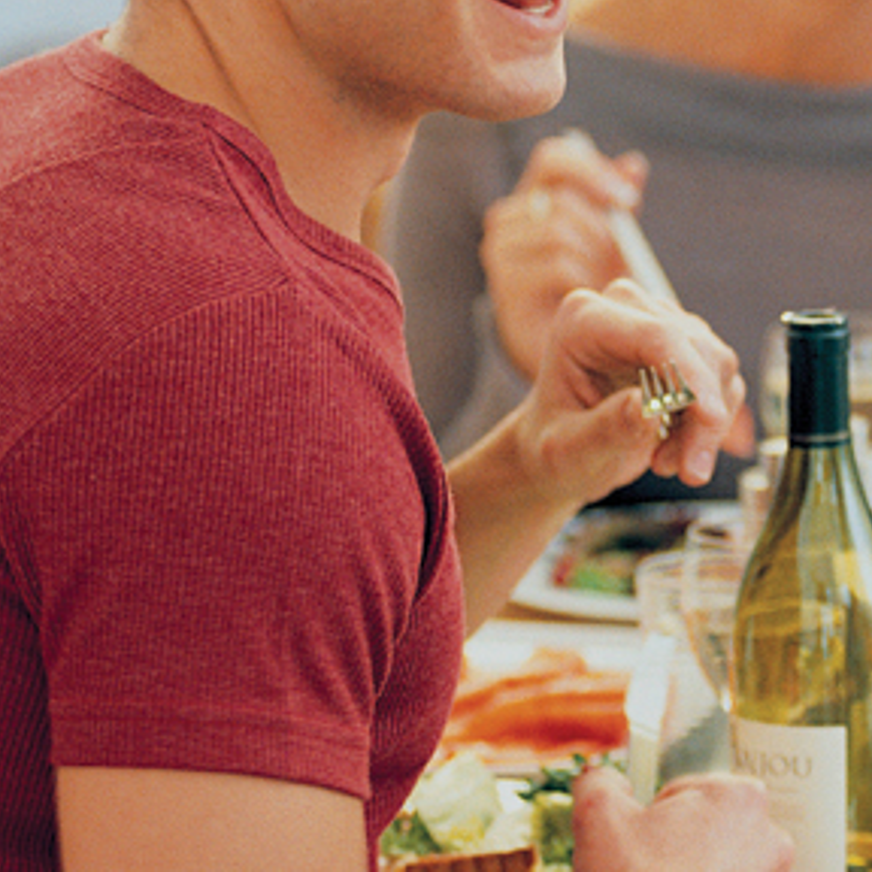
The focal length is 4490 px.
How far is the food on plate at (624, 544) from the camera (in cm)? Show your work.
Opposite edges: (551, 582), (696, 508)
Physical size ≈ 9.2 cm
Size in the image = √((696 − 551)² + (582 − 508)²) = 163 px
Distance from the camera = focal length × physical size / size in the image = 4490 × 9.2 / 163 = 253.4 cm
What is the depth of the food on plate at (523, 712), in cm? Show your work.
Opposite edges: (449, 713), (625, 712)
Physical size ≈ 8.6 cm
Size in the image = √((625 − 449)² + (713 − 712)²) = 176 px
Distance from the camera = focal length × physical size / size in the image = 4490 × 8.6 / 176 = 219.4 cm
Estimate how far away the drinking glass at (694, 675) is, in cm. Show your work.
Opposite edges: (694, 521), (675, 779)
Physical size ≈ 12.1 cm
Size in the image = √((694 − 675)² + (779 − 521)²) = 259 px
Distance from the camera = focal length × physical size / size in the image = 4490 × 12.1 / 259 = 209.8 cm
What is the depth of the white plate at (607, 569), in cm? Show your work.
Opposite edges: (511, 607), (729, 505)
Physical size ≈ 13.4 cm
Size in the image = √((729 − 511)² + (607 − 505)²) = 241 px
Distance from the camera = focal length × physical size / size in the image = 4490 × 13.4 / 241 = 249.7 cm
